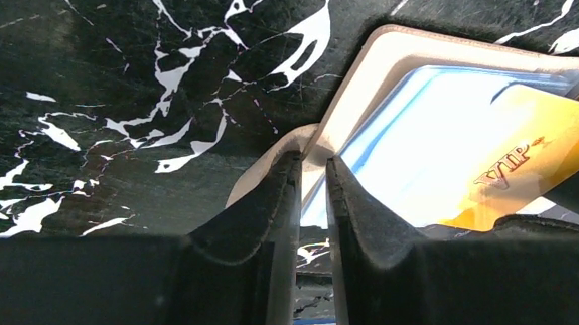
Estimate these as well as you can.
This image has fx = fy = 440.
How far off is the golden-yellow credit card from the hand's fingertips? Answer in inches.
~3.5 in
